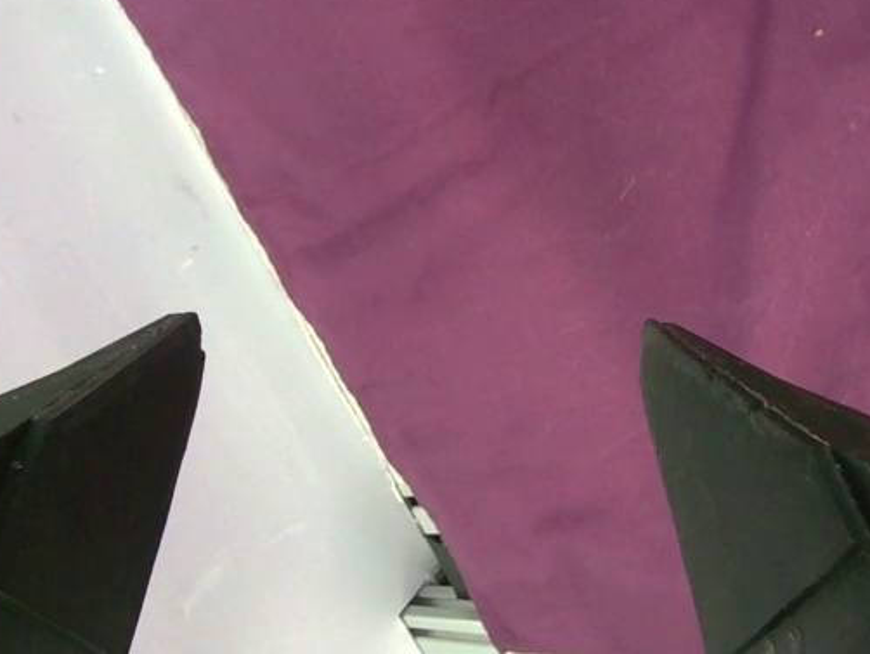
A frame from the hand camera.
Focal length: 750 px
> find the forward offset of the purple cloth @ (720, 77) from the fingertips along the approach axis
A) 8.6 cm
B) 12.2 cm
B)
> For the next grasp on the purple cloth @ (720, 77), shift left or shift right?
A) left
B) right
B)
